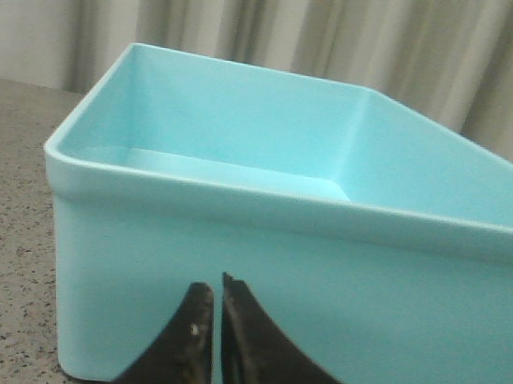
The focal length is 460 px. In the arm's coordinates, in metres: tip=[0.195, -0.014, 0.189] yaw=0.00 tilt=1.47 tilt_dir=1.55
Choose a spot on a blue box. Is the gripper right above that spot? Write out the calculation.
Blue box: pixel (363, 219)
Spot straight below the gripper: below the picture
Offset right in the picture ≈ 0.045 m
Offset up in the picture ≈ 0.048 m
Picture right, in the arm's axes = (cos(yaw), sin(yaw)) = (cos(0.00), sin(0.00)) = (1.000, 0.000)
Picture up, in the arm's axes = (-sin(yaw), cos(yaw)) = (0.000, 1.000)
Move = offset right × picture right + offset up × picture up = 0.045 × (1.000, 0.000) + 0.048 × (0.000, 1.000) = (0.045, 0.048) m
Target = tip + move = (0.195, -0.014) + (0.045, 0.048) = (0.240, 0.034) m
Distance to move = √(0.045² + 0.048²) = 0.066 m
Lined up (within 0.02 m)? 0.066 ≥ 0.02, so no
